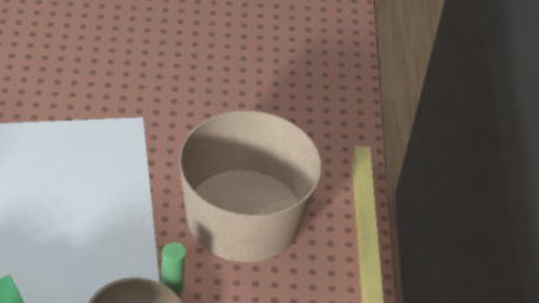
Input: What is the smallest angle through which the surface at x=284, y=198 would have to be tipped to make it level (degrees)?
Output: 1
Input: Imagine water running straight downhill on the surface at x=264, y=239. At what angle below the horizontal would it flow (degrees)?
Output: 83
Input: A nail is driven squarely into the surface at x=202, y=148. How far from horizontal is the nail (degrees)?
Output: 7
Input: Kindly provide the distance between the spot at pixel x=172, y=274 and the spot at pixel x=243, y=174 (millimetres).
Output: 155
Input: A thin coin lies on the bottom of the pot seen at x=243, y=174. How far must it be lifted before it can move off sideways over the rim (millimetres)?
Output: 69
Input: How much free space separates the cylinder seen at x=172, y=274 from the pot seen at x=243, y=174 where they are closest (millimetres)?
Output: 36
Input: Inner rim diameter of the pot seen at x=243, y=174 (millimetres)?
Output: 120
